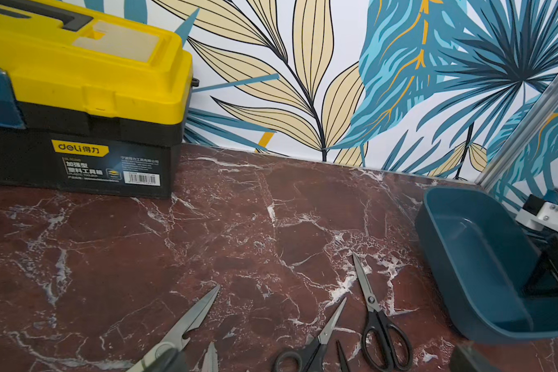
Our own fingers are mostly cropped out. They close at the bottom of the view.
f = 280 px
Is the toolbox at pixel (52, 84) left or right of the gripper, and by how much (cm)? Count right as positive.
Answer: -26.2
The barcode sticker closer than 27 centimeters to the fingertips?
Answer: No.
How much further along its pointing direction must the tool tip go to reach the level of the toolbox (cm)?
Answer: 22.8
